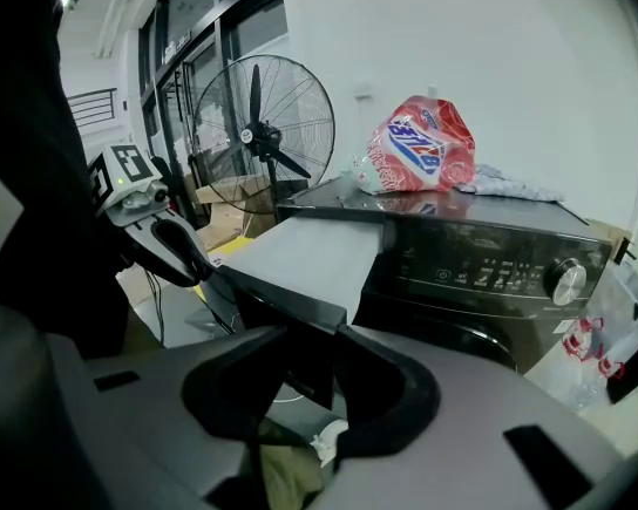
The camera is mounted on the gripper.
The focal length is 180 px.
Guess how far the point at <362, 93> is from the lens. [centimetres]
Estimated at 66.3 centimetres.
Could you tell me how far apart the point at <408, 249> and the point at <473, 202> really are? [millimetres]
Straight line: 147 millimetres.
